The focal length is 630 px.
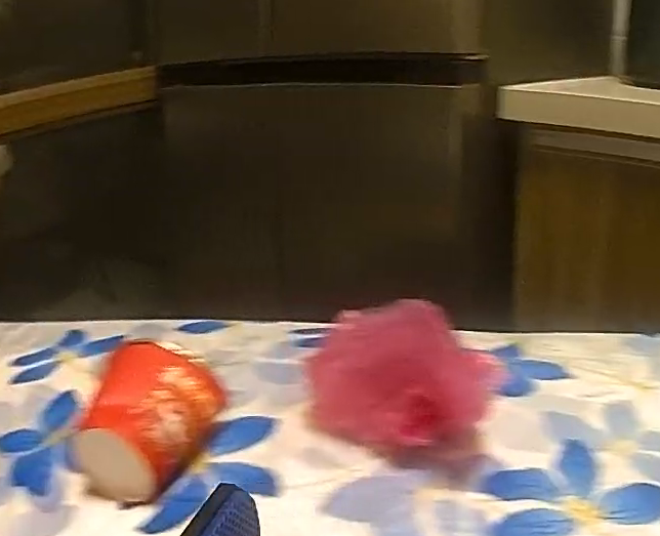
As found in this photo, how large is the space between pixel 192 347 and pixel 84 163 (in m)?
0.903

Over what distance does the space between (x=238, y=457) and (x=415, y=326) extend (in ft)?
0.444

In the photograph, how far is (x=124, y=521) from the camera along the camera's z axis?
1.013 feet

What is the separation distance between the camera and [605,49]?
1.177 m

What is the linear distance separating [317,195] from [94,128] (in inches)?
22.12

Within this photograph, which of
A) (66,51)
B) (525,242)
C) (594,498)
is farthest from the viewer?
(66,51)

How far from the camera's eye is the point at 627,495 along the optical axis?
11.30 inches

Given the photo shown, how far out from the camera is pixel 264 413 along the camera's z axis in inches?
15.55

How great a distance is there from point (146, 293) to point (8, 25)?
678 millimetres

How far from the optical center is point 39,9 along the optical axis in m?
1.102

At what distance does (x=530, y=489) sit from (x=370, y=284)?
70.7 cm

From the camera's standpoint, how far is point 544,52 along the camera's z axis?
96.7 cm

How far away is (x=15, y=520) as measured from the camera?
30.7 centimetres

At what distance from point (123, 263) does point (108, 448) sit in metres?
1.136

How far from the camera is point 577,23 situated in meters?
1.056

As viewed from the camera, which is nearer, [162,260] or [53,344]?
[53,344]

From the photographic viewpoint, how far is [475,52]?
812mm

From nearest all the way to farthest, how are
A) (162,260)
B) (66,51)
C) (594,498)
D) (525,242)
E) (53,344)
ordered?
(594,498) → (53,344) → (525,242) → (66,51) → (162,260)

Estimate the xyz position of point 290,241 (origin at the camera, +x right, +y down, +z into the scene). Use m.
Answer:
(-0.069, -0.046, 1.090)

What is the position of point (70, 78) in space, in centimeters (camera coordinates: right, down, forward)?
(-56.2, -38.8, 120.7)

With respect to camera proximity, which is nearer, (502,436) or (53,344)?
(502,436)

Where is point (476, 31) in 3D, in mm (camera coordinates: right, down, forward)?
(181, -322, 801)

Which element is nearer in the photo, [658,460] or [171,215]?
[658,460]
